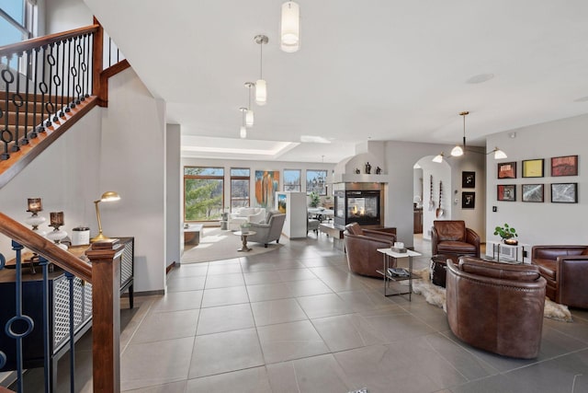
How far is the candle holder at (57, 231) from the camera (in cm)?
253.3
